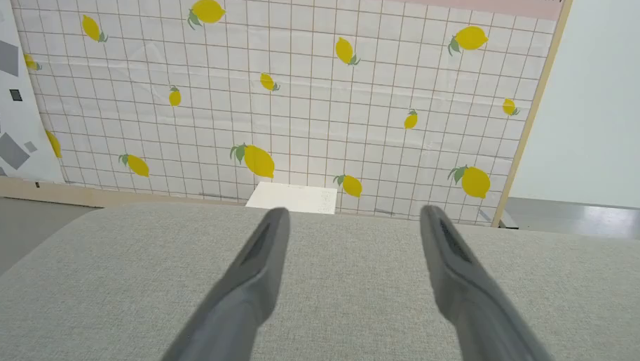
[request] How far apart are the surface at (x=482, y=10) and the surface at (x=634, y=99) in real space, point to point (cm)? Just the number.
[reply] 61.1
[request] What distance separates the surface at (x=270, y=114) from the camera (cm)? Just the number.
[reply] 88.1
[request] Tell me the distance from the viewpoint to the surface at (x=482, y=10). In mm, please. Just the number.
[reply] 736
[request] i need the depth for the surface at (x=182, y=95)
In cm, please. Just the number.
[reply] 87.9
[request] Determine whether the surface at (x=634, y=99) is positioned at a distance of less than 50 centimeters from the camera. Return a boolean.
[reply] False
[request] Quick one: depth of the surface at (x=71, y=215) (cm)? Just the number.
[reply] 104.4
